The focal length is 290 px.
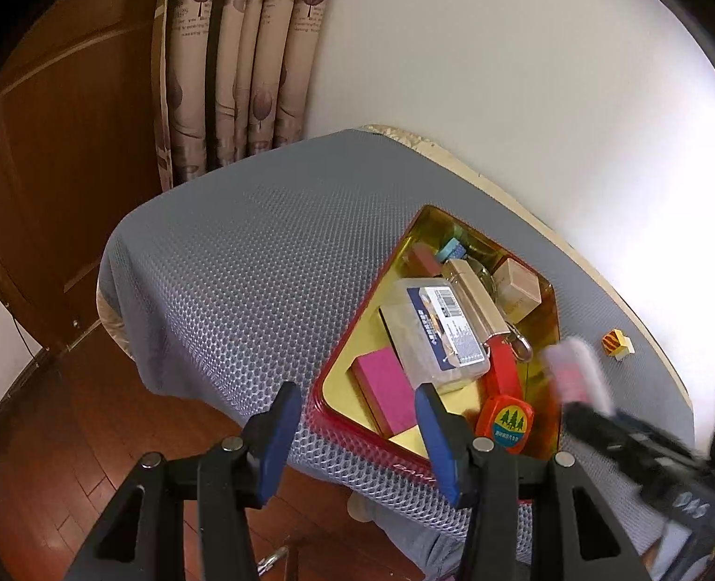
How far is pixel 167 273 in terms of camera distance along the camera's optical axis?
0.224 m

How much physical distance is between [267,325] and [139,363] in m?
0.305

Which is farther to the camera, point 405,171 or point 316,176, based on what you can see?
point 405,171

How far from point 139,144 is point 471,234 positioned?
2.340 ft

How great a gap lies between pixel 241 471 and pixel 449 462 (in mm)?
62

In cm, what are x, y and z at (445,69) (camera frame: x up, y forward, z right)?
(45.8, 44.2, 17.9)

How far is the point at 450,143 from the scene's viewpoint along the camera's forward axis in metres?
0.547

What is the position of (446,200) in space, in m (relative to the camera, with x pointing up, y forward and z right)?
(0.142, 0.422, 0.138)

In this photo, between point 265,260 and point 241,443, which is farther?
point 265,260

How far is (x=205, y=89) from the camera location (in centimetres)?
44.5

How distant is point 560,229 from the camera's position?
504 millimetres

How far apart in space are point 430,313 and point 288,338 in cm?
11.1

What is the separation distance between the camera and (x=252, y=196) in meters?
0.316

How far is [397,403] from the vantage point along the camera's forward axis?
0.596 feet

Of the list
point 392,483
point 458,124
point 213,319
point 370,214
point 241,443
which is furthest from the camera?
point 458,124

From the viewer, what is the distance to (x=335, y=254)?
0.286 metres

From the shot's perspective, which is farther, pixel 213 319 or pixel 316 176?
pixel 316 176

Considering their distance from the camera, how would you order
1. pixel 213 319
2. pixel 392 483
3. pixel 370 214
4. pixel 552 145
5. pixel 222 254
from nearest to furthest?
1. pixel 392 483
2. pixel 213 319
3. pixel 222 254
4. pixel 370 214
5. pixel 552 145

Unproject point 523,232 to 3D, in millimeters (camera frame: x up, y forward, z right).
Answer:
(107, 442, 292)

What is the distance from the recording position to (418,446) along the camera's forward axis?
180mm

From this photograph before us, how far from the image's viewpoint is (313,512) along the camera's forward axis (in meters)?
0.574

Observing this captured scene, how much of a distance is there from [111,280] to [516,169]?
0.726 m

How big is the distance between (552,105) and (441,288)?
48.3 cm
